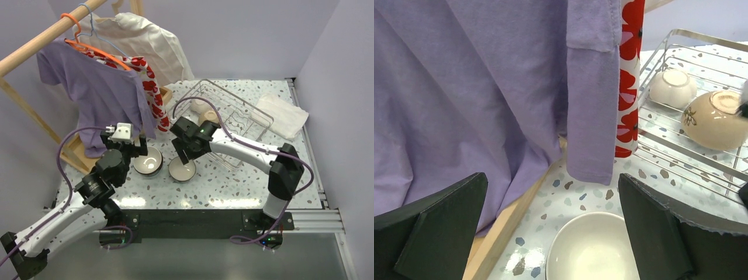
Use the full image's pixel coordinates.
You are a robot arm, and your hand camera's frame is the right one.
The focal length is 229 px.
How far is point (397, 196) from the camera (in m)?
0.30
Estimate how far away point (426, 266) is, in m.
0.08
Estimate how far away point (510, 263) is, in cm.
34.1
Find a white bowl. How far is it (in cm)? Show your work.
Pixel: (672, 87)
Edge pixels: (652, 81), (695, 95)
Apparent size = √((695 - 652)² + (95 - 81)²) = 45 px
Physical size ≈ 9.1 cm
Distance from the camera = focal length × physical size / apparent size = 229 × 9.1 / 45 = 46.3 cm
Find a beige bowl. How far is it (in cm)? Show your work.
Pixel: (716, 120)
Edge pixels: (714, 91), (714, 149)
Apparent size = 149 - 91 = 58 px
Physical size ≈ 10.3 cm
Distance from the camera = focal length × physical size / apparent size = 229 × 10.3 / 58 = 40.7 cm
